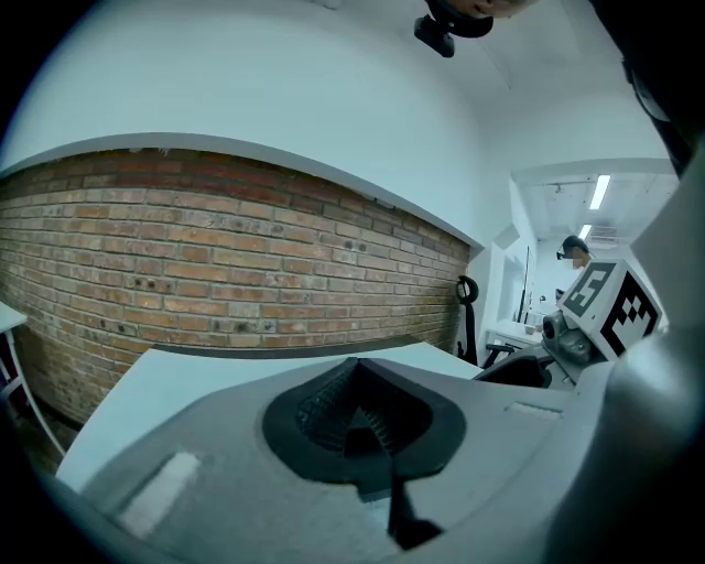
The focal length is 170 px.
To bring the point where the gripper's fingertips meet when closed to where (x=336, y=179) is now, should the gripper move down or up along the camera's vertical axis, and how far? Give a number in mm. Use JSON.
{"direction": "up", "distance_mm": 415}

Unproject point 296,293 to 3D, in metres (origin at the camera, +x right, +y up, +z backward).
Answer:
(-0.214, -0.056, -0.595)

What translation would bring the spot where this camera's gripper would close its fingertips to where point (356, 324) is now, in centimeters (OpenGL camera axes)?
(0.0, -15.6, -62.8)

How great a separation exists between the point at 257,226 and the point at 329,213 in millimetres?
274

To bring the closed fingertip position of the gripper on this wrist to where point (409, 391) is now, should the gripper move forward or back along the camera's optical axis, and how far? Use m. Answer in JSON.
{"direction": "back", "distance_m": 0.051}

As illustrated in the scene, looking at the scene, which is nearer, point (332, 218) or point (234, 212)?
point (234, 212)

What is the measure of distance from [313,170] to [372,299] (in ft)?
1.92

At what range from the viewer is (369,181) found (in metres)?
0.55

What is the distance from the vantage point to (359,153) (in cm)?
51.7

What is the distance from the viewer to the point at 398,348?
2.387 ft

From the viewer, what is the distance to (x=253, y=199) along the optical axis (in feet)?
1.59

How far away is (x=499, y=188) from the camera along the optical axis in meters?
1.00

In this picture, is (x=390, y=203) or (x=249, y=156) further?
(x=390, y=203)

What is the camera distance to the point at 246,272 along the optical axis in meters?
0.50

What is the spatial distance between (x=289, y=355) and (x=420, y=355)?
54.6 cm

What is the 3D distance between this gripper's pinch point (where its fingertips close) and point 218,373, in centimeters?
50.5

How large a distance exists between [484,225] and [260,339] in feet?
5.23

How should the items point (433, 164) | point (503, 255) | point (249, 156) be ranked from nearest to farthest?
point (249, 156) < point (433, 164) < point (503, 255)

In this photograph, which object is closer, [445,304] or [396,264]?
[396,264]

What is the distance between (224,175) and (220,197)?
8.0 centimetres

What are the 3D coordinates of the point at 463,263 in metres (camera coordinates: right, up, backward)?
(0.865, 0.116, -1.188)

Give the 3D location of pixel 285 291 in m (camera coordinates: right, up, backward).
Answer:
(-0.248, -0.047, -0.575)

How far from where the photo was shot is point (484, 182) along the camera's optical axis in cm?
107.6

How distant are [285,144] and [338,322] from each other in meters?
0.67

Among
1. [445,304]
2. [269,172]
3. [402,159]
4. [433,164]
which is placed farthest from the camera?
[445,304]

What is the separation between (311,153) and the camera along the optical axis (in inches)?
17.19

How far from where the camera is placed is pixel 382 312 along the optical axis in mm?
809
